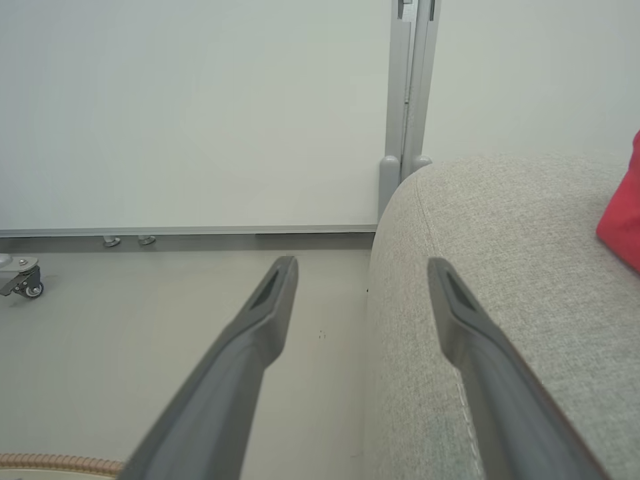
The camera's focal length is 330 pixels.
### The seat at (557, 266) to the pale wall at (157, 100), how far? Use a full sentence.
The vector from the seat at (557, 266) to the pale wall at (157, 100) has a length of 66.5 centimetres.

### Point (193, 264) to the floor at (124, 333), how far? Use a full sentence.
The vector from point (193, 264) to the floor at (124, 333) has a length of 19.8 centimetres.

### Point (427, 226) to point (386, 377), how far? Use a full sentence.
The vector from point (427, 226) to point (386, 377) has a length of 11.5 centimetres.

